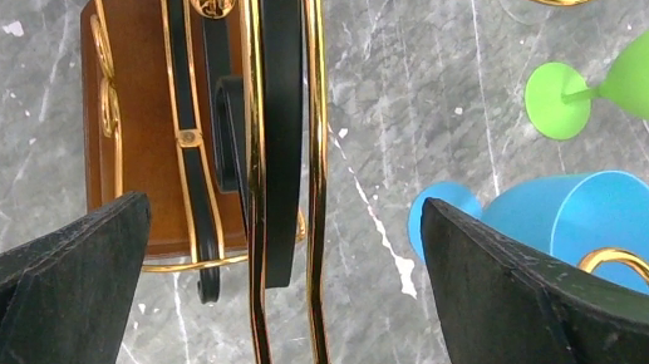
**Tell me whether the green goblet at (648, 82) sits left of the fingers.**
no

**How much farther forward along the approach axis is the green goblet at (648, 82) than the fingertips?**
about 17.4 centimeters

